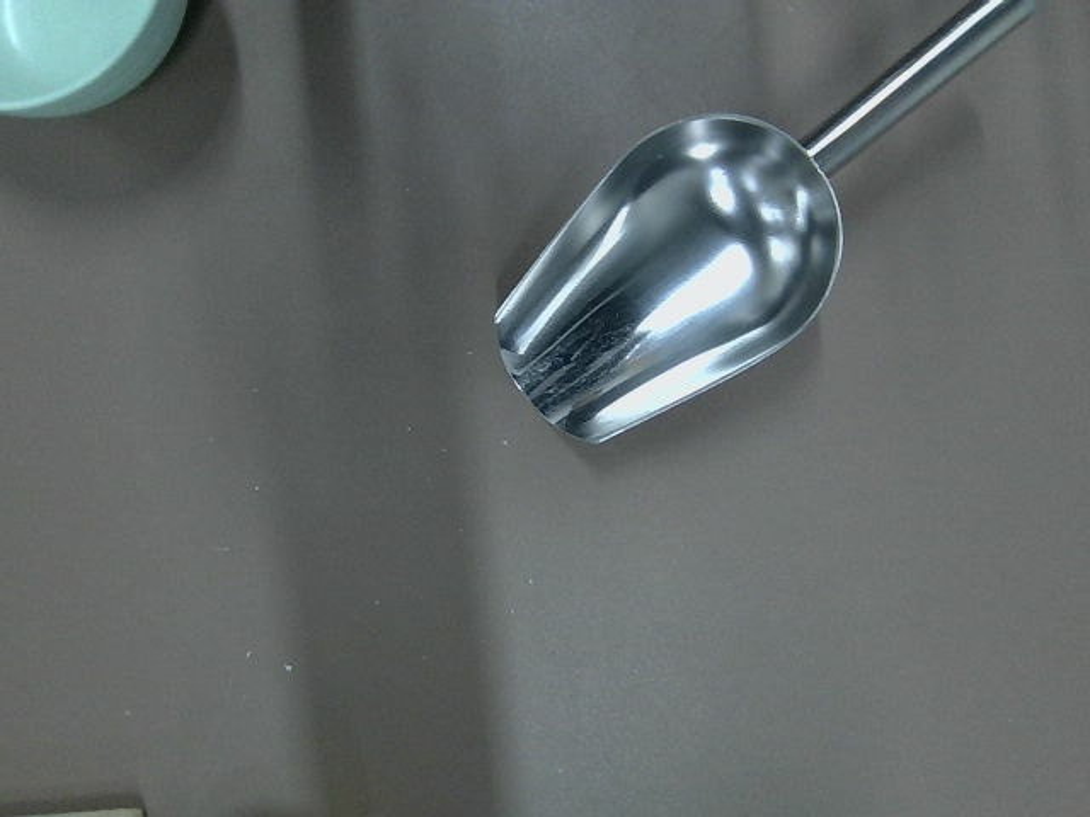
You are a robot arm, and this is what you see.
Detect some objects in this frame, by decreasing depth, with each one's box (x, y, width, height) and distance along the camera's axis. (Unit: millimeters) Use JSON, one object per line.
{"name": "mint green bowl", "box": [0, 0, 186, 117], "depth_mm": 341}
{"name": "metal scoop", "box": [496, 0, 538, 443], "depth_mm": 315}

